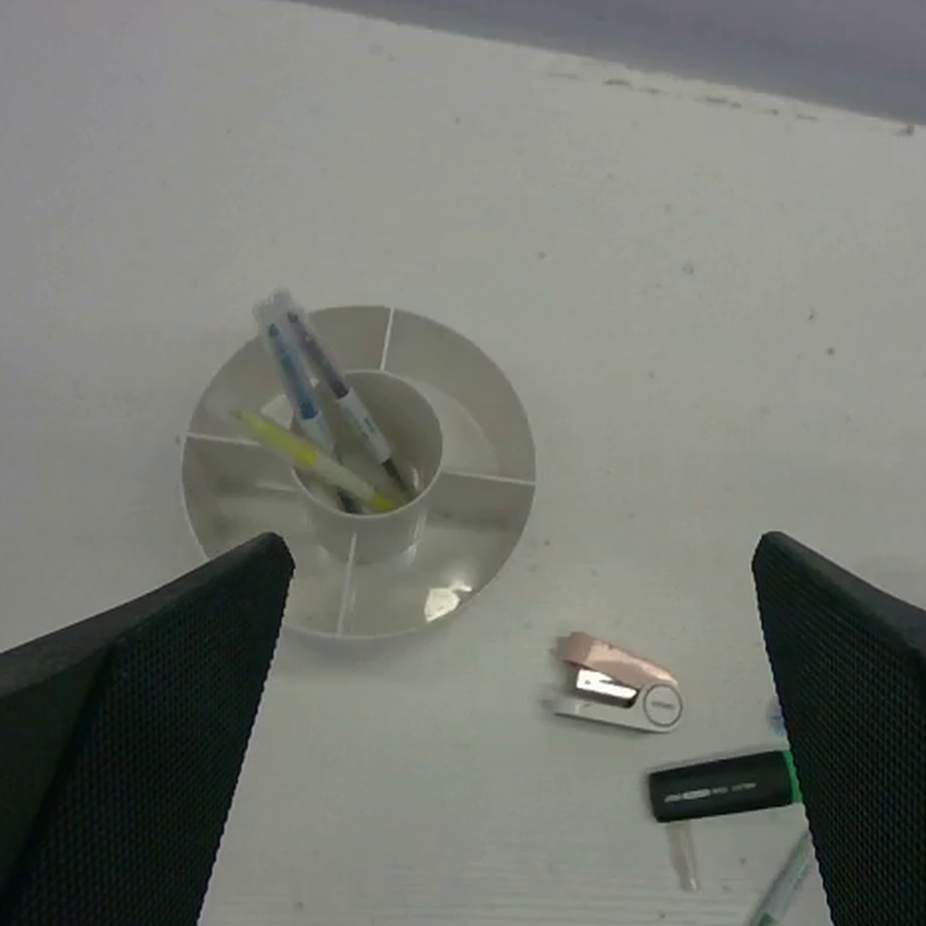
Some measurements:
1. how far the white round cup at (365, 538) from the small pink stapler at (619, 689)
16 cm
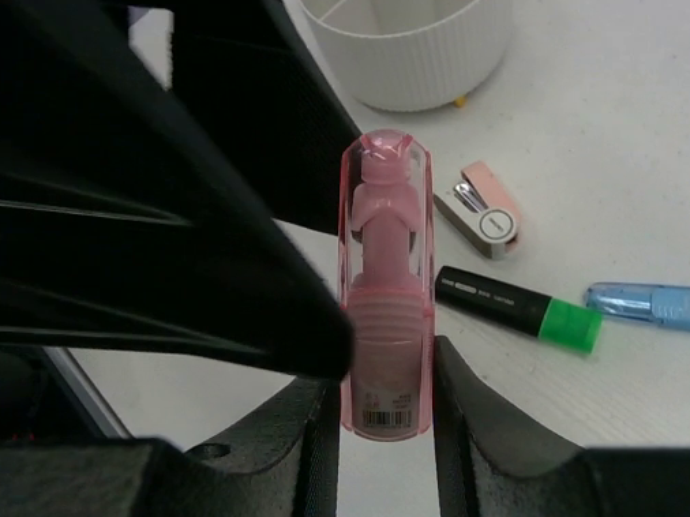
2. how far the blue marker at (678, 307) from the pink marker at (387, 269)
25 cm
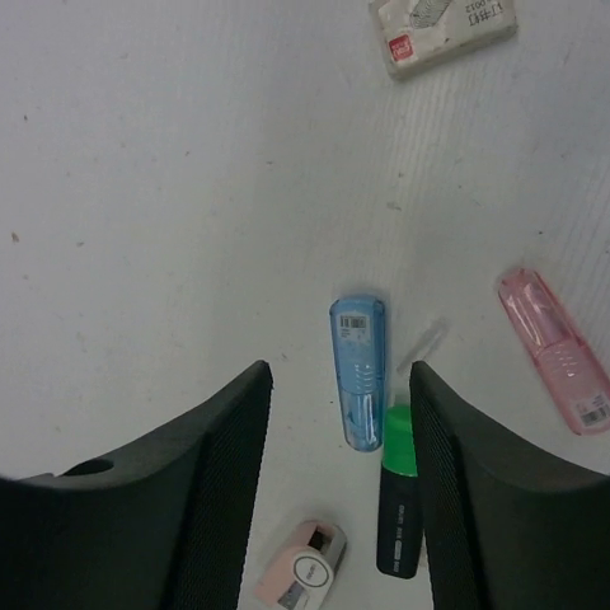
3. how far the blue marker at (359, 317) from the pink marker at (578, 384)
11 cm
